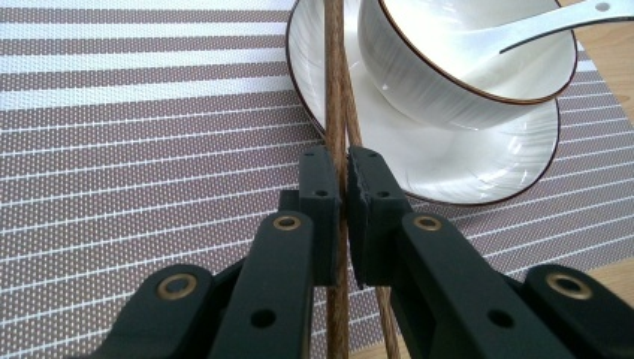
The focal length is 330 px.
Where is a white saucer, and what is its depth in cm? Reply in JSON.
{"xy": [456, 168], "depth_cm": 20.3}
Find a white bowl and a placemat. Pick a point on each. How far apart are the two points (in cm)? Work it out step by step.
White bowl: pixel (447, 96), depth ≈ 14.5 cm
Placemat: pixel (159, 132), depth ≈ 17.4 cm
Gap across the image ≈ 14.4 cm
Depth gap = 17.4 - 14.5 = 2.9 cm
Distance = √(gap across the image² + depth gap²) = √(14.4² + 2.9²) = 14.7 cm
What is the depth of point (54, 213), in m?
0.149
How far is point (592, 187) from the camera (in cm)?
23.6
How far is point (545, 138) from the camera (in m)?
0.204
